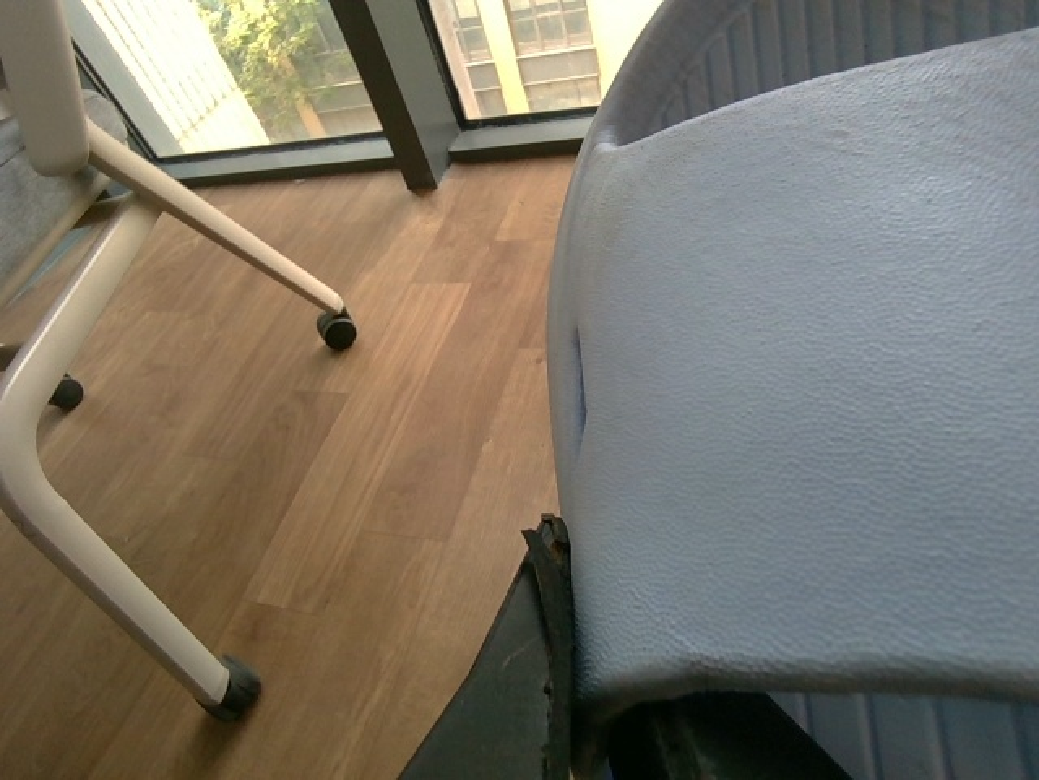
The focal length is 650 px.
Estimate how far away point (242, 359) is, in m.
1.010
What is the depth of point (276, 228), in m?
1.286
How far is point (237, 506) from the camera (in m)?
0.805
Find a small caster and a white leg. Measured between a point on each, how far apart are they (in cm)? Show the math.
Small caster: pixel (336, 329), depth ~ 93.9 cm
White leg: pixel (109, 155), depth ~ 55.8 cm
Offset across the image ~ 14.4 cm
Depth offset = 93.9 - 55.8 = 38.1 cm
Total distance = sqrt(offset across the image**2 + depth offset**2) = sqrt(14.4**2 + 38.1**2) = 40.7 cm
